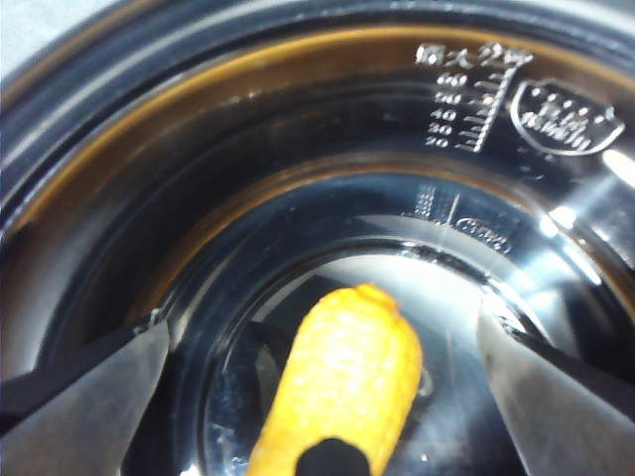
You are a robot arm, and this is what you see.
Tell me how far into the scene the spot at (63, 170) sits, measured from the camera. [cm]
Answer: 11.6 centimetres
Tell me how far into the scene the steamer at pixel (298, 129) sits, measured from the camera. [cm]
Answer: 14.3 centimetres
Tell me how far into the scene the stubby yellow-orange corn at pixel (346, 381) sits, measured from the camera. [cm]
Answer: 10.9 centimetres
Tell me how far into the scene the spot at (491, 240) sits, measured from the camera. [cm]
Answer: 16.8 centimetres
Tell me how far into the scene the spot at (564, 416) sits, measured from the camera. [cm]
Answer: 8.4 centimetres
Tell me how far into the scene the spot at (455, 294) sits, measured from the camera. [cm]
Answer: 18.2 centimetres
